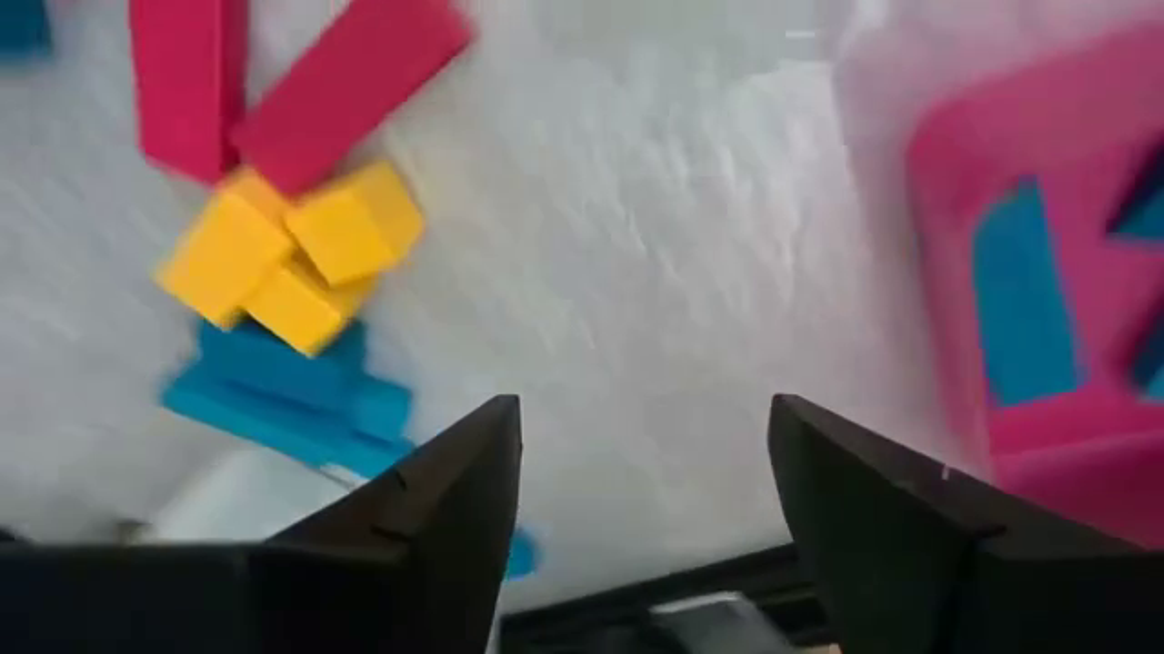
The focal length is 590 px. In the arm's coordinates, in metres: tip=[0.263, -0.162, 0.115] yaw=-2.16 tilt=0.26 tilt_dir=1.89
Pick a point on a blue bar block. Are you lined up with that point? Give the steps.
Blue bar block: at (301, 433)
Going straight down, the gripper lands at: (669, 203)
Offset right in the picture ≈ -0.154 m
Offset up in the picture ≈ -0.105 m
Picture right, in the arm's axes = (cos(yaw), sin(yaw)) = (cos(-2.16), sin(-2.16)) = (-0.556, -0.831)
Picture up, in the arm's axes = (-sin(yaw), cos(yaw)) = (0.831, -0.556)
Move = offset right × picture right + offset up × picture up = -0.154 × (-0.556, -0.831) + (-0.105) × (0.831, -0.556) = (-0.002, 0.186) m
Goal = tip + move = (0.263, -0.162) + (-0.002, 0.186) = (0.261, 0.024) m
Length of the move = √((-0.002)² + 0.186²) = 0.186 m
Lined up (within 0.02 m)? 0.186 ≥ 0.02, so no
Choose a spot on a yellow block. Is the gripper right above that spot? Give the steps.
Yellow block: at (357, 220)
Going straight down, the gripper lands at: (669, 203)
Offset right in the picture ≈ -0.102 m
Offset up in the picture ≈ 0.001 m
Picture right, in the arm's axes = (cos(yaw), sin(yaw)) = (cos(-2.16), sin(-2.16)) = (-0.556, -0.831)
Picture up, in the arm's axes = (-sin(yaw), cos(yaw)) = (0.831, -0.556)
Move = offset right × picture right + offset up × picture up = -0.102 × (-0.556, -0.831) + 0.001 × (0.831, -0.556) = (0.058, 0.084) m
Goal = tip + move = (0.263, -0.162) + (0.058, 0.084) = (0.321, -0.078) m
Length of the move = √(0.058² + 0.084²) = 0.102 m
Lined up (within 0.02 m)? 0.102 ≥ 0.02, so no
